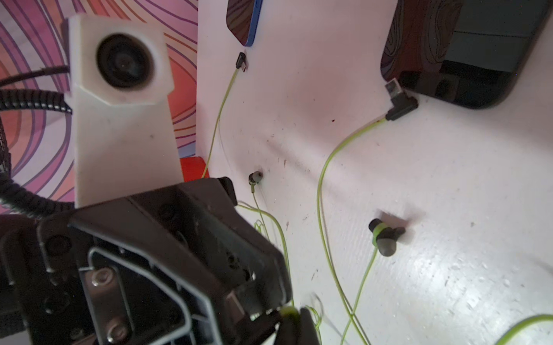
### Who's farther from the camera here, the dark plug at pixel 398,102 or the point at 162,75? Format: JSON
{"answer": "dark plug at pixel 398,102"}

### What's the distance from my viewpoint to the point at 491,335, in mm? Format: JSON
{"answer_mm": 129}

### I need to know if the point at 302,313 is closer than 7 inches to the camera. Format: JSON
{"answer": true}

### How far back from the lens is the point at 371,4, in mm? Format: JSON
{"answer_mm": 172}

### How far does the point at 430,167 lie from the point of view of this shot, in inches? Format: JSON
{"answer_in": 5.8}

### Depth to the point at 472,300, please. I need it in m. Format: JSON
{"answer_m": 0.135}

